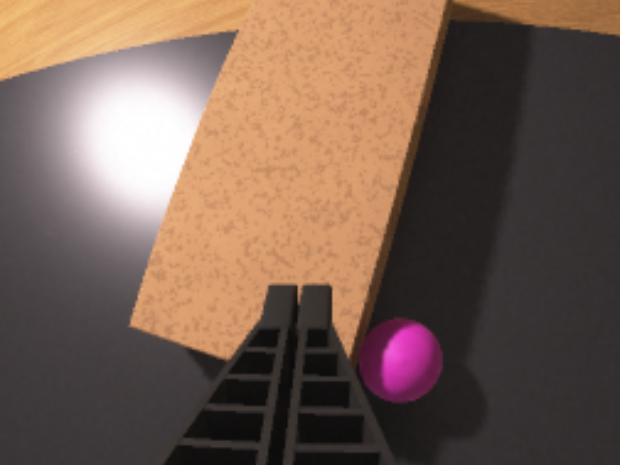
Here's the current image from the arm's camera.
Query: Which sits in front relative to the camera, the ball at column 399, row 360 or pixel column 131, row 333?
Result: the ball at column 399, row 360
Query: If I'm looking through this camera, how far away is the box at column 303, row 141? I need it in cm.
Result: 22.6cm
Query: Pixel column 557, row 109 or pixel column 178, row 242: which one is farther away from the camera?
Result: pixel column 557, row 109
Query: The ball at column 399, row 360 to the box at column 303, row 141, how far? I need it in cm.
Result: 10.8cm
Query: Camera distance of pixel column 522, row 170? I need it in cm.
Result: 25.7cm
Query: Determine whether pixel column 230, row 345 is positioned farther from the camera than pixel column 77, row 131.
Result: no
